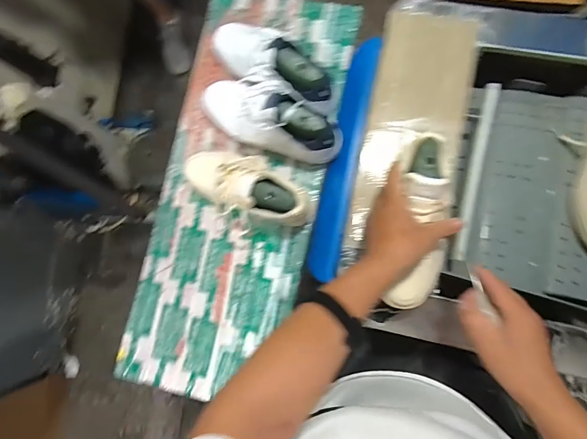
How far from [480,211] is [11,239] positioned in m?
1.380

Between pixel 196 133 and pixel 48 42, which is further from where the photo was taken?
pixel 48 42

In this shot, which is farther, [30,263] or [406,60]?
[30,263]

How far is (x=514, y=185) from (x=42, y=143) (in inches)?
36.86

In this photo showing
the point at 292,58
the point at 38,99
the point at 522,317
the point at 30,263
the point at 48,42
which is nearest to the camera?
the point at 522,317

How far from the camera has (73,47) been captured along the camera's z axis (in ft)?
3.975

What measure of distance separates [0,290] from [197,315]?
2.976 ft

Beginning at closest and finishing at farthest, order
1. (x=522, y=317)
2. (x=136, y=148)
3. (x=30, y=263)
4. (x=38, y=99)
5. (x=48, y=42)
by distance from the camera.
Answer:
1. (x=522, y=317)
2. (x=38, y=99)
3. (x=136, y=148)
4. (x=48, y=42)
5. (x=30, y=263)

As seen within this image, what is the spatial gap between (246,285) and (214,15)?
0.570 m

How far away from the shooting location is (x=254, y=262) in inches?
27.99

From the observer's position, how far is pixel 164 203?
0.744 m

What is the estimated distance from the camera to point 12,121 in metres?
0.709

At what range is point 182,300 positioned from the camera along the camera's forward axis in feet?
2.368

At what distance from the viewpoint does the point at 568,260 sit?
62.1cm

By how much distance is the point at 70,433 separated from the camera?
4.638ft

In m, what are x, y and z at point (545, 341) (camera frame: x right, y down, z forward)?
(0.278, 0.135, 0.397)

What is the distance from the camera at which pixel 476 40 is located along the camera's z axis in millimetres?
626

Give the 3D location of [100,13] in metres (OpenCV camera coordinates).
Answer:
(-0.672, -0.719, 1.252)

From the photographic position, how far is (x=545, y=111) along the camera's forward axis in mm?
687

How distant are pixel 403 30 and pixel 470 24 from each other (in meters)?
0.111

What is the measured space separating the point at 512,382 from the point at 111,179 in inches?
41.88

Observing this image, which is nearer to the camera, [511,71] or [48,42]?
[511,71]

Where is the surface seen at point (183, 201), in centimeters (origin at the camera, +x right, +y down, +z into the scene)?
(-22.6, -3.8, 74.2)
